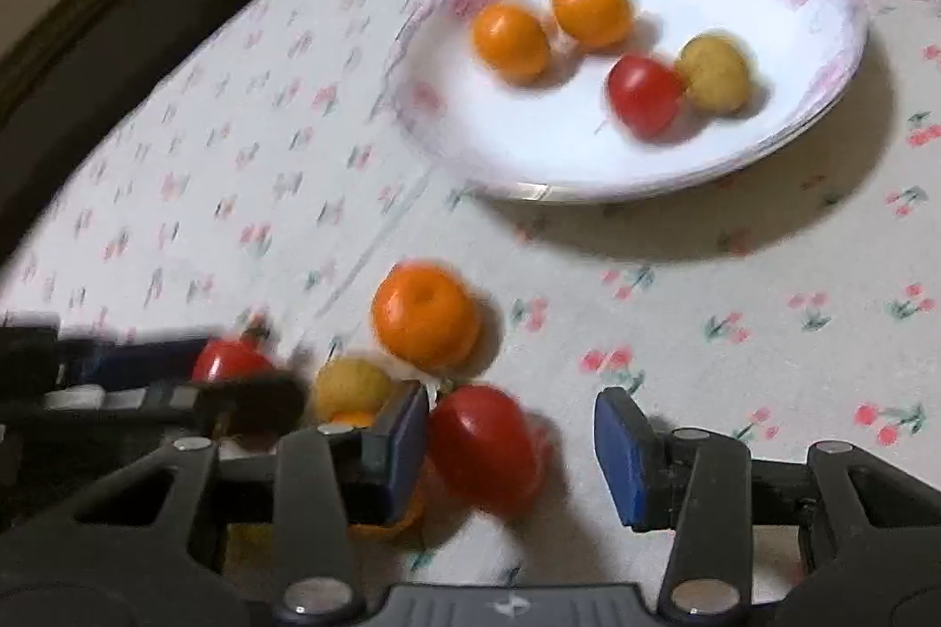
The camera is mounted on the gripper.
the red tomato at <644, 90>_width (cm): 2.8
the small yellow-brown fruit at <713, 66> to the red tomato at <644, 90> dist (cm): 2.6
